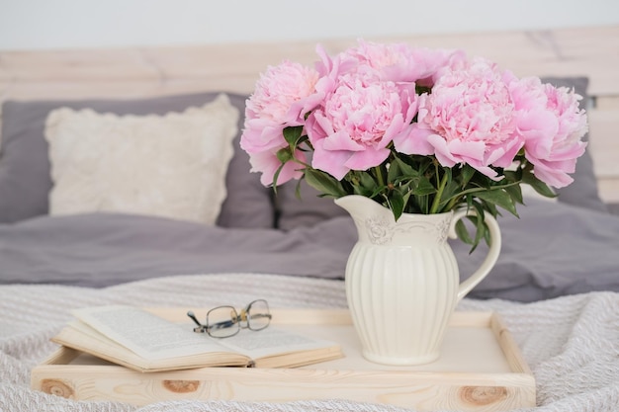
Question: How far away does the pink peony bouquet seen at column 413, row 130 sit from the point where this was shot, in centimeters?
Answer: 130.7 cm

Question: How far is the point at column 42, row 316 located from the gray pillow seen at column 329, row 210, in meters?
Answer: 0.922 m

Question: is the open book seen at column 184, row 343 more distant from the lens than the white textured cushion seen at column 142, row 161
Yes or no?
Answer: No

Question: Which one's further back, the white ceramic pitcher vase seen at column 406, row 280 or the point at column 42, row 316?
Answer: The point at column 42, row 316

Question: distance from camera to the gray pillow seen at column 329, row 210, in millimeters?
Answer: 2499 mm

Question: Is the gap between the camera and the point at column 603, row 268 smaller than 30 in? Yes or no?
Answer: No

